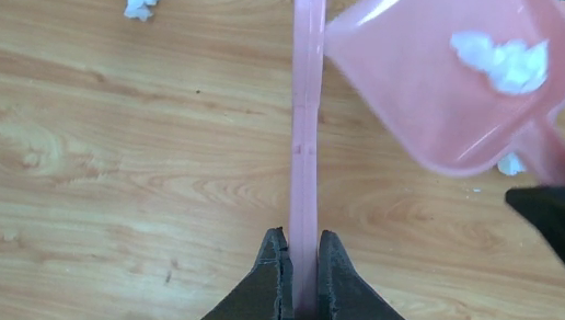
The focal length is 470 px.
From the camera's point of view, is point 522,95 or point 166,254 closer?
point 522,95

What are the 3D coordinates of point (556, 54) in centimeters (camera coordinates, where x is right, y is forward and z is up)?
(17.1, 28.6, 6.6)

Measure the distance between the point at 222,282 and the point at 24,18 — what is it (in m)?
0.322

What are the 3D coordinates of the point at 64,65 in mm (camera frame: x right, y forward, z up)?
(-212, 478, 92)

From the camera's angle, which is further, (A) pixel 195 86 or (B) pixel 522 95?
(A) pixel 195 86

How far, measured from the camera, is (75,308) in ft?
1.482

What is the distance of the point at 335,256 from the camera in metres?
0.113

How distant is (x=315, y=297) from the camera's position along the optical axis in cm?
9.0

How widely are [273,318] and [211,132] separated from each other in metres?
0.415

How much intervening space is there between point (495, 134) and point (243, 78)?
27.7cm

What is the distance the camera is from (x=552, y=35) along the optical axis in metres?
0.287

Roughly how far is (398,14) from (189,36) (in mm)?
276

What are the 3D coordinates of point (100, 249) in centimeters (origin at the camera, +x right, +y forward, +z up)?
(-17.4, 46.1, -8.6)

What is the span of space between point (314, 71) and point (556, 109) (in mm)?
201

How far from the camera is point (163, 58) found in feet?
1.602

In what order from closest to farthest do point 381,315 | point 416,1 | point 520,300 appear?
point 381,315, point 416,1, point 520,300

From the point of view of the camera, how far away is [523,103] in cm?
28.8

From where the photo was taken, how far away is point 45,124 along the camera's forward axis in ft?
1.541

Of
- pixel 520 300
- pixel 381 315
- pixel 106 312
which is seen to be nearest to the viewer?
pixel 381 315

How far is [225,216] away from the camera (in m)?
0.475

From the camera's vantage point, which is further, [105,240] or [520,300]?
[520,300]

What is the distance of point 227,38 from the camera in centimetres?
49.7

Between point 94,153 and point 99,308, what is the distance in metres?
0.148
